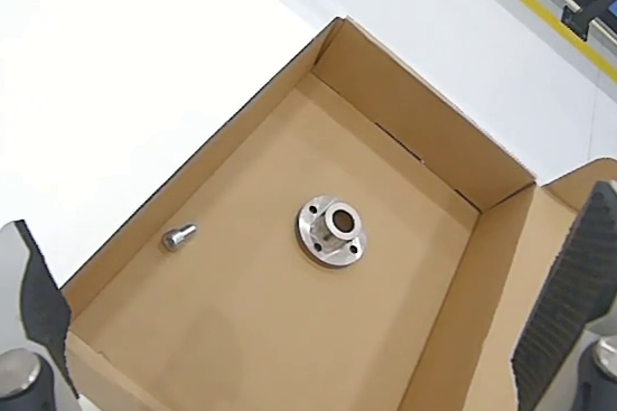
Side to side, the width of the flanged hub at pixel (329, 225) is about 0.047 m.
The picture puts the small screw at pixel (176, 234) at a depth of 0.334 m.
